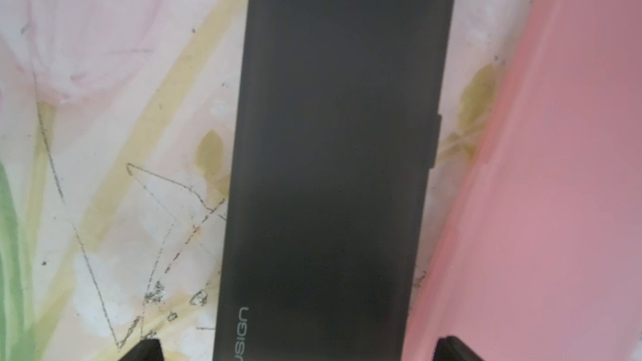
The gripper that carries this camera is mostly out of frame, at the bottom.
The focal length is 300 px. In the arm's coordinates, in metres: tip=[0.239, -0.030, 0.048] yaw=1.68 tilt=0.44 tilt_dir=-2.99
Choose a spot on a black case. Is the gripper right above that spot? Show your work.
Black case: at (333, 182)
Where the gripper would land: (299, 338)
Gap right in the picture: about 0.012 m
Gap up in the picture: about 0.052 m
Picture right, in the arm's axes = (cos(yaw), sin(yaw)) = (cos(1.68), sin(1.68)) = (-0.109, 0.994)
Picture up, in the arm's axes = (-sin(yaw), cos(yaw)) = (-0.994, -0.109)
Move = gap right * picture right + gap up * picture up = 0.012 * (-0.109, 0.994) + 0.052 * (-0.994, -0.109) = (-0.053, 0.006) m
New position = tip + move = (0.239, -0.030) + (-0.053, 0.006) = (0.186, -0.024) m
Distance to move = sqrt((-0.053)^2 + 0.006^2) = 0.053 m
Lined up (within 0.02 m)? 0.053 >= 0.02, so no
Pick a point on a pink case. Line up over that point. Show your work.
Pink case: at (566, 182)
Where the gripper would land: (299, 338)
Gap right in the picture: about 0.096 m
Gap up in the picture: about 0.052 m
Picture right, in the arm's axes = (cos(yaw), sin(yaw)) = (cos(1.68), sin(1.68)) = (-0.109, 0.994)
Picture up, in the arm's axes = (-sin(yaw), cos(yaw)) = (-0.994, -0.109)
Move = gap right * picture right + gap up * picture up = 0.096 * (-0.109, 0.994) + 0.052 * (-0.994, -0.109) = (-0.062, 0.090) m
New position = tip + move = (0.239, -0.030) + (-0.062, 0.090) = (0.177, 0.060) m
Distance to move = sqrt((-0.062)^2 + 0.090^2) = 0.109 m
Already lined up (within 0.02 m)? 0.109 >= 0.02, so no
